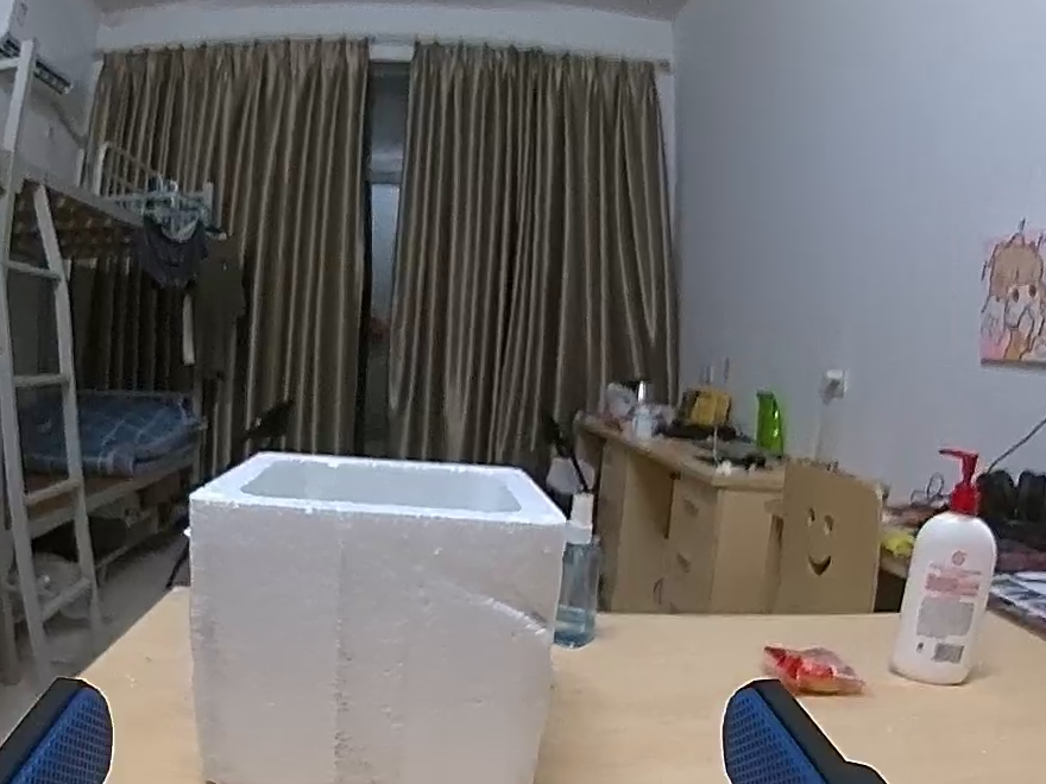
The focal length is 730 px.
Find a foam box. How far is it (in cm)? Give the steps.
Location: (373, 606)
Edges: (192, 620), (550, 644)
Apparent size = sqrt((550 - 192)^2 + (644 - 620)^2) = 359 px
Actual size ≈ 17.1 cm
Distance from the camera = focal length * actual size / apparent size = 730 * 17.1 / 359 = 34.8 cm
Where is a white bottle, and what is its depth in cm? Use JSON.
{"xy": [955, 552], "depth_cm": 47.5}
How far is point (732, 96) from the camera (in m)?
2.79
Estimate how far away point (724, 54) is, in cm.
282.3
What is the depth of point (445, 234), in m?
3.63
